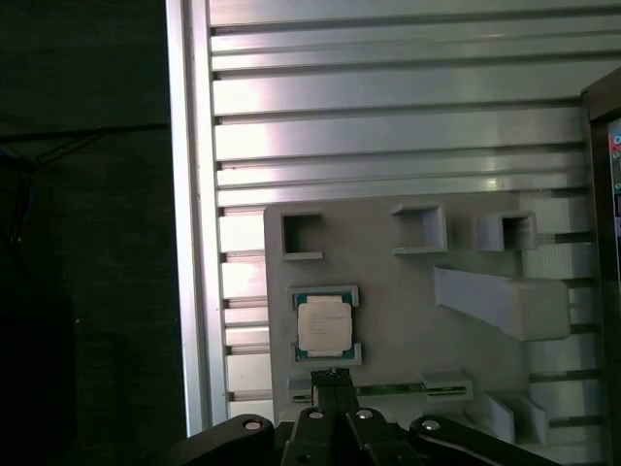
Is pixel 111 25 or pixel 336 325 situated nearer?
pixel 336 325

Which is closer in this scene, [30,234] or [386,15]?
[386,15]

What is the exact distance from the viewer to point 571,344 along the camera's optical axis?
330 millimetres

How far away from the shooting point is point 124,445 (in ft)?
3.81

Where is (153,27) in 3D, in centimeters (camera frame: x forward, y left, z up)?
(120.1, 48.8, 65.9)

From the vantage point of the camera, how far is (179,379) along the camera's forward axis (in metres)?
1.17

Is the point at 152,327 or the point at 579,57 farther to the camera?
the point at 152,327

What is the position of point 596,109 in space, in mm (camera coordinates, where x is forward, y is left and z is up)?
(311, -235, 104)

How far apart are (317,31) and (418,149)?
137 millimetres

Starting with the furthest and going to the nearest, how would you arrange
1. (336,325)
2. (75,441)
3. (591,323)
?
1. (75,441)
2. (591,323)
3. (336,325)

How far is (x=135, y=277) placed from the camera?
1.18 meters

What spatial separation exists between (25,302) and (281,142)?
1.22 metres

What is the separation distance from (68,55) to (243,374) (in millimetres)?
1316

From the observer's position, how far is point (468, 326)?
0.33 m

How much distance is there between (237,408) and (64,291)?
1.09m

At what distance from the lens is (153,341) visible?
46.07 inches

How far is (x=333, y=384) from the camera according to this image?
0.14 metres

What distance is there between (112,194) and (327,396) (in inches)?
48.73

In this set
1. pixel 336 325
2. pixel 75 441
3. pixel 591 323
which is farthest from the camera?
pixel 75 441

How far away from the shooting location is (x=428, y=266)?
0.33 meters

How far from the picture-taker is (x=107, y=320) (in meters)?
1.17

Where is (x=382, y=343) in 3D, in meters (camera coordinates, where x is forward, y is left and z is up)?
(0.325, -0.063, -0.090)

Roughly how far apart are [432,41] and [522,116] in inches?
4.06
